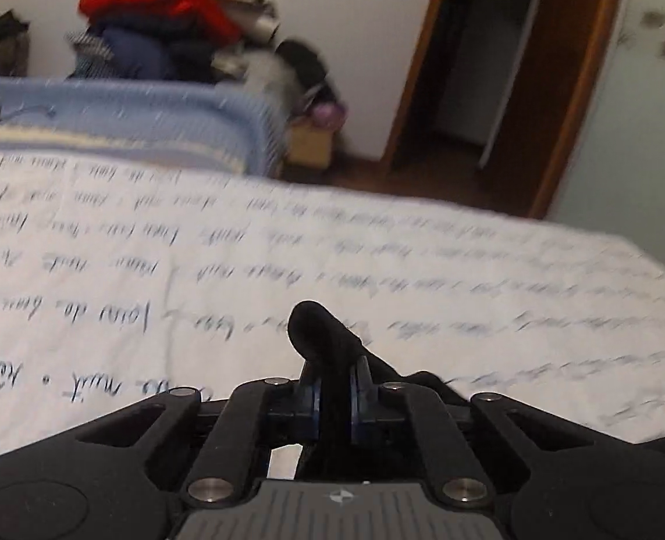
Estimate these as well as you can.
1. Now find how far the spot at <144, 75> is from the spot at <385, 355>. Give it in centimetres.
150.0cm
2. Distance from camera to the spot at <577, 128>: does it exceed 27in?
Yes
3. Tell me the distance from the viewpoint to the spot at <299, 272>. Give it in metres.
0.394m
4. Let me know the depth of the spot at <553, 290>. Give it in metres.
0.484m
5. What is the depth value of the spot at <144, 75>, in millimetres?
1376mm
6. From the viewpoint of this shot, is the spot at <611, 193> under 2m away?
Yes
